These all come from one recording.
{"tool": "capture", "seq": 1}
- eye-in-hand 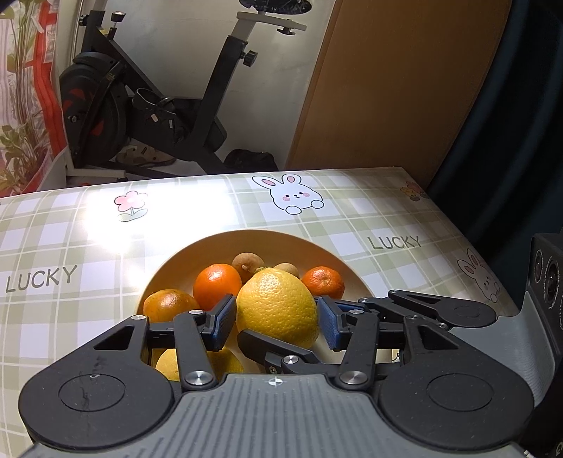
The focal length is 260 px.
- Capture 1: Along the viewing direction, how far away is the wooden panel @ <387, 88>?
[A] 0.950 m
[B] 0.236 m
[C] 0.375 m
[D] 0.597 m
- C
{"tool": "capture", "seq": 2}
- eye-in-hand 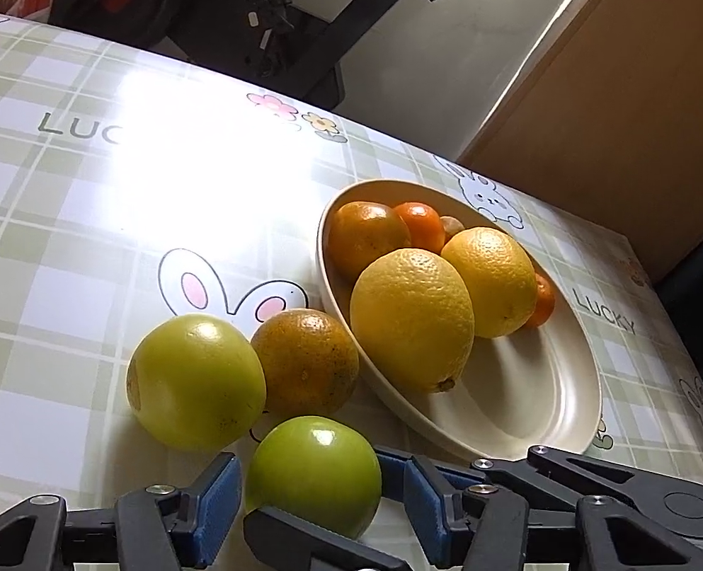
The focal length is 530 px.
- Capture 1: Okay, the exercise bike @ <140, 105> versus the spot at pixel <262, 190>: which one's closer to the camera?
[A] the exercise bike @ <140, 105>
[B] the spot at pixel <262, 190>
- B
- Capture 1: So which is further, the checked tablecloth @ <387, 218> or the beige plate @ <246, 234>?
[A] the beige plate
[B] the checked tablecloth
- B
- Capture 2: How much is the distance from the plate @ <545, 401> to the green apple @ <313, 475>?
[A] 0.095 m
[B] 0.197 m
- B
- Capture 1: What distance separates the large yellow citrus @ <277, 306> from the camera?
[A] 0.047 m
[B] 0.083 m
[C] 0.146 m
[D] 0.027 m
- C
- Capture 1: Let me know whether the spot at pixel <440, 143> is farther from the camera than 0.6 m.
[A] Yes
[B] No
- B
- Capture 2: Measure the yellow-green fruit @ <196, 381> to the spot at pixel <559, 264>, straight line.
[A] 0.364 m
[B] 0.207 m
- A
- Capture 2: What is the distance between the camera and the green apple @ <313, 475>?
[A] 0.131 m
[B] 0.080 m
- A
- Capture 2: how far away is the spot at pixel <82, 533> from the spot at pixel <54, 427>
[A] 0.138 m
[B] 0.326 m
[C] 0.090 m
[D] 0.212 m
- C
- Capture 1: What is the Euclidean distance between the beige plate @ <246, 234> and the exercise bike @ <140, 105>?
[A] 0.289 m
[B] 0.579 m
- B
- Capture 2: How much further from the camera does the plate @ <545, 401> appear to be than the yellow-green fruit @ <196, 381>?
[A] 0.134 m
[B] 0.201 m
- A
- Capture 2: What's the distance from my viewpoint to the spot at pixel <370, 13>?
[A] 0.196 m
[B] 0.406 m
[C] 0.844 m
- C
